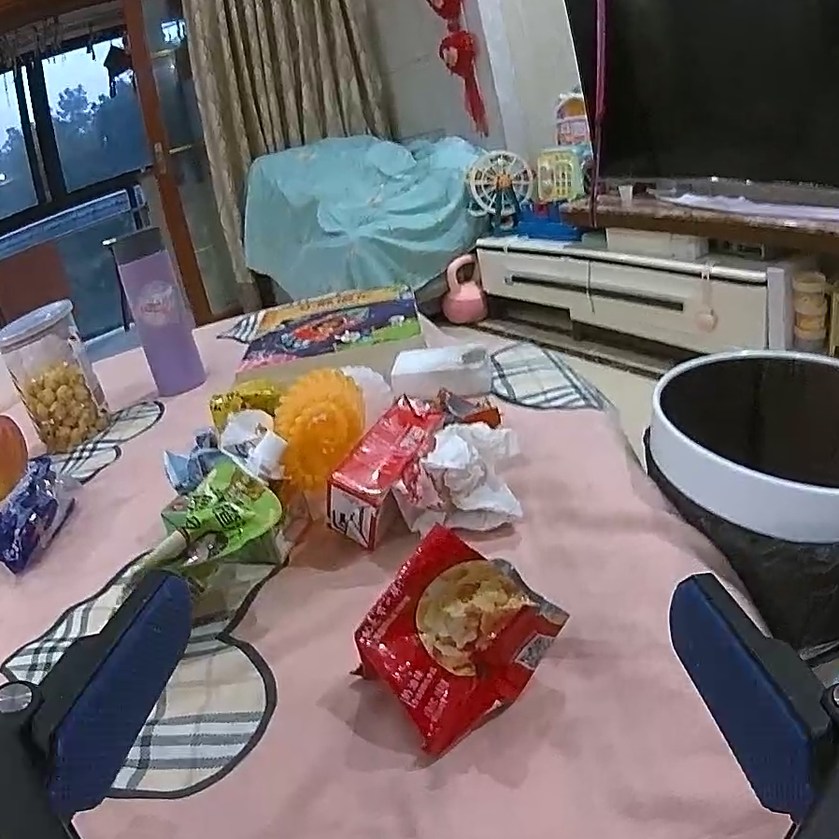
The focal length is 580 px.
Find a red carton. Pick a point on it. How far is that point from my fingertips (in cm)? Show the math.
Where the fingertips would meet: pixel (432, 568), depth ~ 12.9 cm
Red carton: pixel (360, 490), depth ~ 30.2 cm
Forward = object depth - fingertip depth = 30.2 - 12.9 = 17.3 cm
Right of the fingertips ~ -3.7 cm
Down from the fingertips ~ 0.7 cm
Distance = sqrt(forward**2 + right**2 + down**2) = sqrt(17.3**2 + (-3.7)**2 + 0.7**2) = 17.7 cm
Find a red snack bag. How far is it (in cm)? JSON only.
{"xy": [459, 633], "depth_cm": 21.5}
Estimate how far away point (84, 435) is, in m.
0.553
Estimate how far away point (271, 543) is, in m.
0.318
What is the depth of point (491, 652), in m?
0.209
